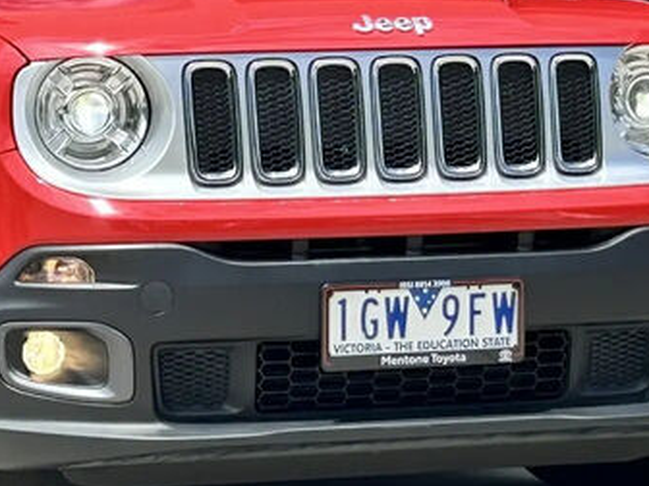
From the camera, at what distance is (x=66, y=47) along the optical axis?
16.8 ft

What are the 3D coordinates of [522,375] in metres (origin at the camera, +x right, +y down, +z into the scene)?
(0.41, 0.27, 5.39)

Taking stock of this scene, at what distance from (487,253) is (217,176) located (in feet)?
1.89

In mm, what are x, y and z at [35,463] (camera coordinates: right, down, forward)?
(-578, 443, 5200)

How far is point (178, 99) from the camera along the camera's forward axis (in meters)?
5.13

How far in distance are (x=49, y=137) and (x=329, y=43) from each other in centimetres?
60

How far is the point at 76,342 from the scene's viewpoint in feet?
16.9

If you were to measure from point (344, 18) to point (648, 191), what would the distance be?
2.37ft

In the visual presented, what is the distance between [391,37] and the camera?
5282mm

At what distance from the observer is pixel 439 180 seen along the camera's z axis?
5.27 meters

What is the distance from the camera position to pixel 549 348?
17.7ft

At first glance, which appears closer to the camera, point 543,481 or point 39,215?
point 39,215

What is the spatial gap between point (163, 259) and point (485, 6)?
95 cm

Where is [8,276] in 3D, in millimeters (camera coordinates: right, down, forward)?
(-621, 67, 5096)

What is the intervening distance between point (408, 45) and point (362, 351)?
0.63m

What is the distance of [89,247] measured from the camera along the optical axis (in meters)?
5.06

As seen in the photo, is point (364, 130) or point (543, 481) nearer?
point (364, 130)

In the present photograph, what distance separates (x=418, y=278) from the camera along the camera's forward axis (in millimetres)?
5205

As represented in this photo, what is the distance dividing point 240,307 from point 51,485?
0.59m

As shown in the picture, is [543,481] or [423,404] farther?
[543,481]

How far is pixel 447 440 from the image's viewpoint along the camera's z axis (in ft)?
17.5
